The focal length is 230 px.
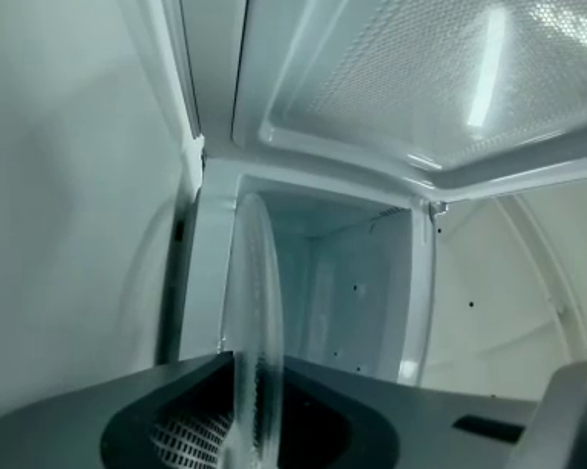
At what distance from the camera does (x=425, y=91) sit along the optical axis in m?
0.10

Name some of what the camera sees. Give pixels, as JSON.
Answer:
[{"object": "turntable plate", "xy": [250, 348]}]

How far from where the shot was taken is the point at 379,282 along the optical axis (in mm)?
270

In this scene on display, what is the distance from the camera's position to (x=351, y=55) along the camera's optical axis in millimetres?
83

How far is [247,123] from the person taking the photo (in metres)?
0.12

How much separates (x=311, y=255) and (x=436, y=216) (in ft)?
0.82

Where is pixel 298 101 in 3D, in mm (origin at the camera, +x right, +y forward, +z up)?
(5, 115, 71)

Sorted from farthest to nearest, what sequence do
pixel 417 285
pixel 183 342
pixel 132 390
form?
pixel 417 285 > pixel 183 342 > pixel 132 390

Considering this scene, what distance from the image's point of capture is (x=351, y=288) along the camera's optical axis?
33.9cm

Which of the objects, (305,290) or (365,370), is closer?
(365,370)

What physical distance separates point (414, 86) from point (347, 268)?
28.3 centimetres

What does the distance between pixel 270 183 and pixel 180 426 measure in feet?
0.57

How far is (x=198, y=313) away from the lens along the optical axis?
148 millimetres

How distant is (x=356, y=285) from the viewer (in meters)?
0.33

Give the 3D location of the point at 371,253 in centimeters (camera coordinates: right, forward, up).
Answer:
(9.8, 28.8, -2.3)

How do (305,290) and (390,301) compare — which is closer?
(390,301)

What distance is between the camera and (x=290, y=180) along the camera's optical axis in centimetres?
18.8

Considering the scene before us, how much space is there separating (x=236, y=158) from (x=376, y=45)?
0.12m
